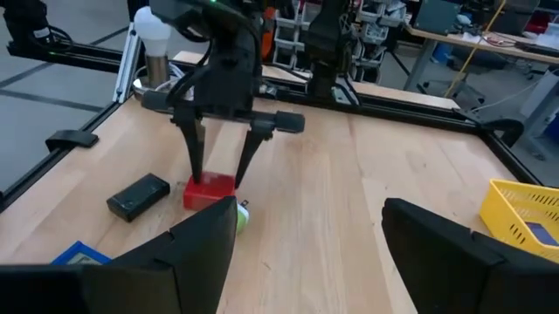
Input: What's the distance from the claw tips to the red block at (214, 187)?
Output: 24.5 centimetres
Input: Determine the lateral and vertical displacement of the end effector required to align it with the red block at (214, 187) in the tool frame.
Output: left: 9.1 centimetres; down: 9.5 centimetres
